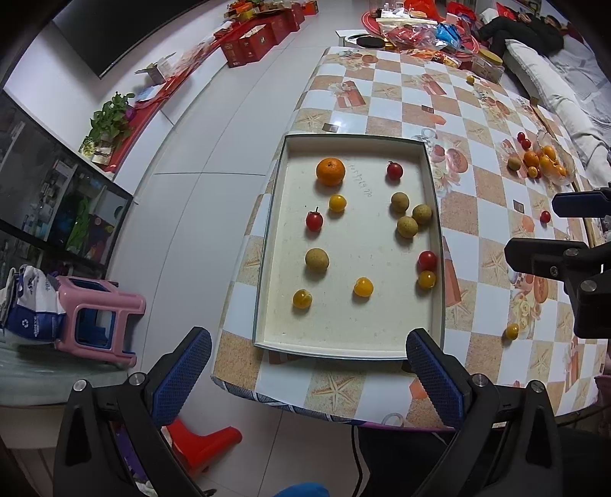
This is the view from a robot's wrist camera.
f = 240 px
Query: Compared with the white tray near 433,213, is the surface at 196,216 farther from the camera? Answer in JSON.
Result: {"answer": true}
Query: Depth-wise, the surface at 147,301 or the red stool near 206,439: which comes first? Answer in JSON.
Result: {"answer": "red stool near 206,439"}
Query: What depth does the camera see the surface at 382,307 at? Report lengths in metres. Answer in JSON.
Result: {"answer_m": 0.265}
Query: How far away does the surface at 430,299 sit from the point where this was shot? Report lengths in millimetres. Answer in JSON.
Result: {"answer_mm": 259}
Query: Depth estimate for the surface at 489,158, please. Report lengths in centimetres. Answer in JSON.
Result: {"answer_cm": 29.7}
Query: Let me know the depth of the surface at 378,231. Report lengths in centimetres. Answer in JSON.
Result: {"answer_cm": 28.9}
